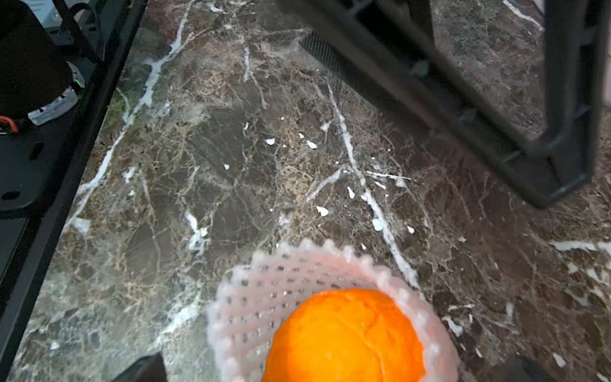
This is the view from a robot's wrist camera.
**Question:** What's the depth to the spot at pixel <478, 321>? Tell me briefly.
**Answer:** 17.6 cm.

**Question:** What is the distance between the camera and the spot at pixel <173, 245>? Tell me briefly.
**Answer:** Roughly 21.4 cm.

**Question:** Estimate the true distance between the spot at pixel <345, 356> and the spot at pixel <588, 203>. Tell me briefly.
**Answer:** Just about 20.2 cm.

**Question:** closer one? the spot at pixel <525, 149> / the spot at pixel <195, 133>
Answer in a sentence.
**Answer:** That would be the spot at pixel <525, 149>.

**Question:** delta depth the spot at pixel <588, 203> vs the spot at pixel <573, 326>? Tell me briefly.
**Answer:** Roughly 3.7 cm.

**Question:** In this picture, how far from the camera is the spot at pixel <345, 356>? Tell me briefly.
**Answer:** 11.1 cm from the camera.

